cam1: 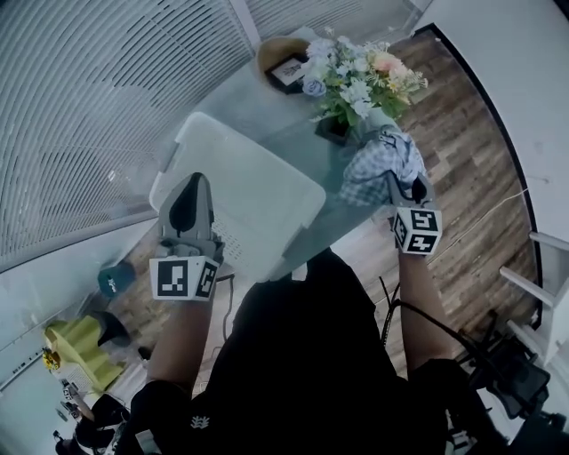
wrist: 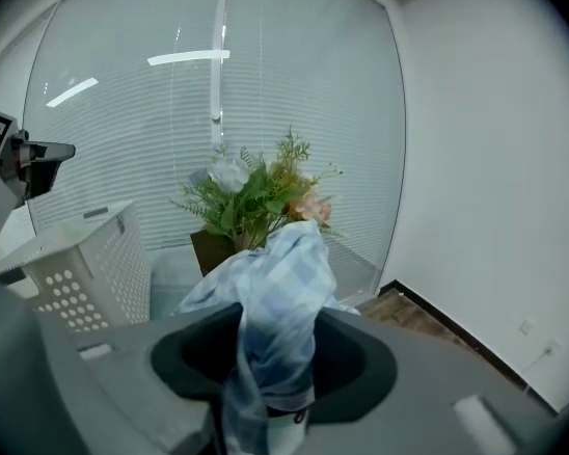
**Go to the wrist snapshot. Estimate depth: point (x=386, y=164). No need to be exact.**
82 cm

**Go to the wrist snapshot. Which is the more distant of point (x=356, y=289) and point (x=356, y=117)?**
Point (x=356, y=289)

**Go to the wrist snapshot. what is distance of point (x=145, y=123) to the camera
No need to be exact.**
39 cm

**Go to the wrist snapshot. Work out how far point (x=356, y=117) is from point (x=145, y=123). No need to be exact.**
94 cm

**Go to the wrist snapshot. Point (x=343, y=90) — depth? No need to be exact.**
59 cm

